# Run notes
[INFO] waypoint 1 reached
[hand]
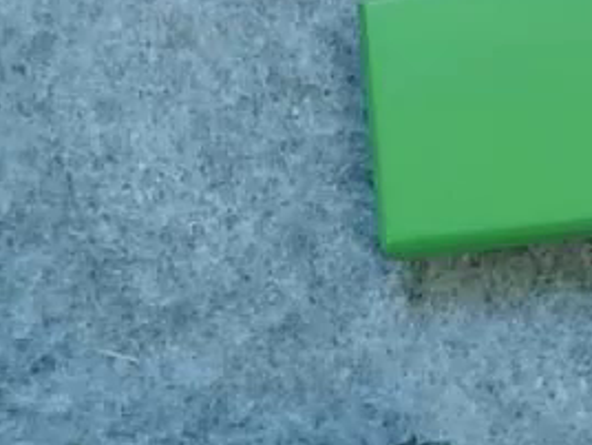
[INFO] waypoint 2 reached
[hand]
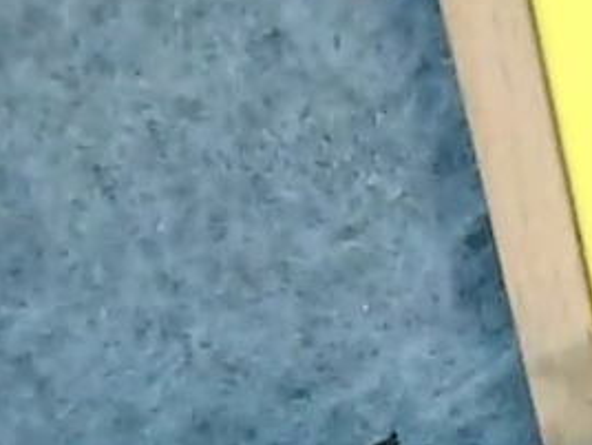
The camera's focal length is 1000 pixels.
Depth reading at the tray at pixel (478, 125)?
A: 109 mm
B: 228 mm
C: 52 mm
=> A
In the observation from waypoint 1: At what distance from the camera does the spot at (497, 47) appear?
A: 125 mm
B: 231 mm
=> A
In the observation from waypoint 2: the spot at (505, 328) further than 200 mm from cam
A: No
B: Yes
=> A
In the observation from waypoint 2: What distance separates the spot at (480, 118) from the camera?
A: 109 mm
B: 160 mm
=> A
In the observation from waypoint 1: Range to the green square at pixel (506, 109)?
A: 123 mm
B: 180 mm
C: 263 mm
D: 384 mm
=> A
